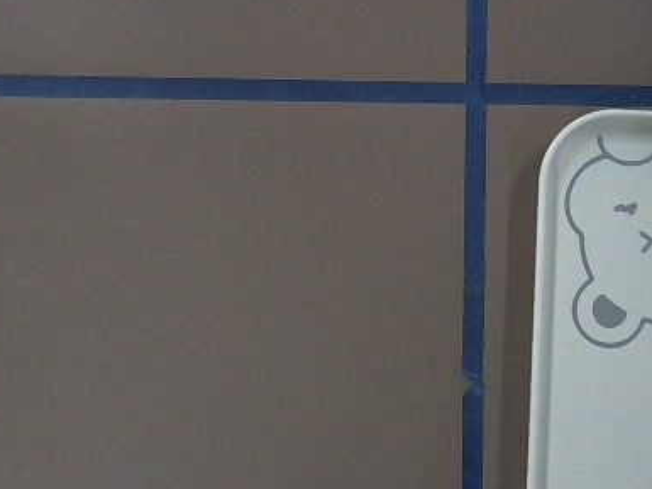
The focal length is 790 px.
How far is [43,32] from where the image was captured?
1.226 ft

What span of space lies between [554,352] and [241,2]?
0.218 m

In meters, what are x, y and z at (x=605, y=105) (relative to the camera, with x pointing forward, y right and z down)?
(0.357, 0.131, -0.065)

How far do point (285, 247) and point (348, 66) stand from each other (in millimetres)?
89

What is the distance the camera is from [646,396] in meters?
0.359

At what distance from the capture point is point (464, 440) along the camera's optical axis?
368 millimetres

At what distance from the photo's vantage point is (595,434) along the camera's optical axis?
0.361 m

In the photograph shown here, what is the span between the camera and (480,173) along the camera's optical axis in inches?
14.26

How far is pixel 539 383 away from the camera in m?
0.360

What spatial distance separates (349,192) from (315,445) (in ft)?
0.391

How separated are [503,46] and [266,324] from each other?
17.0 centimetres

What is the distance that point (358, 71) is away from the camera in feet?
1.195

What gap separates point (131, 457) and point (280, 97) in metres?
0.180

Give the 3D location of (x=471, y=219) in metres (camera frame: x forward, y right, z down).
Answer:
(0.363, 0.068, -0.012)

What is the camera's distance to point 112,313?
1.237 feet

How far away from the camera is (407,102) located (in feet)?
1.192

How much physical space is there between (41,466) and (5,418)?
0.089 feet

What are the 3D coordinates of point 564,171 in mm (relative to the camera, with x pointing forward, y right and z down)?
(357, 111, -34)
